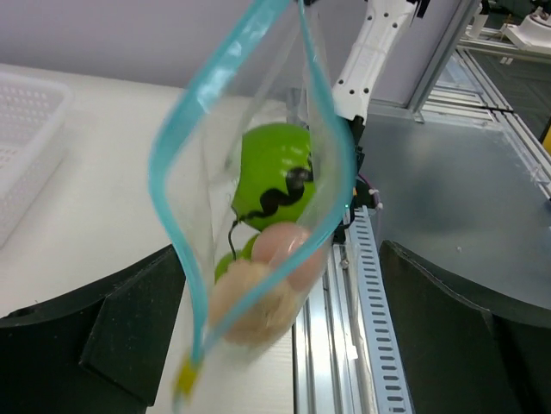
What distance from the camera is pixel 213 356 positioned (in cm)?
37.3

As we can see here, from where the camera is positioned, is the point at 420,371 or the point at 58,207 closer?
the point at 420,371

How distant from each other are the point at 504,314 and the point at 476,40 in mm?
1281

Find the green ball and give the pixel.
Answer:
(271, 168)

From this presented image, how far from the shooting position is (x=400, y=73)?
73.1cm

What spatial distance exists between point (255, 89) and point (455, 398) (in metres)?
0.726

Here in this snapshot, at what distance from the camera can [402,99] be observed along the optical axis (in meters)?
0.778

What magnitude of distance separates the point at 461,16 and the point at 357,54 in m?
0.345

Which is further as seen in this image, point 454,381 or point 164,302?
point 164,302

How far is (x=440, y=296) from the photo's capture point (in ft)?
0.301

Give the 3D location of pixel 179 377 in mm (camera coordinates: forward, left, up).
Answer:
(354, 107, -180)

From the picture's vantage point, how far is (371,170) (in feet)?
2.035

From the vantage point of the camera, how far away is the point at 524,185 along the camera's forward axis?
2.183 feet

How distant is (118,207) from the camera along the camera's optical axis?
1.570 feet

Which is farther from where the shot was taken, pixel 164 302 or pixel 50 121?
pixel 50 121

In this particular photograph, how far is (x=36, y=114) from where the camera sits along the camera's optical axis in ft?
1.611

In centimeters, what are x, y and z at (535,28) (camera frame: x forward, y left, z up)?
(106.9, -81.8, 57.2)
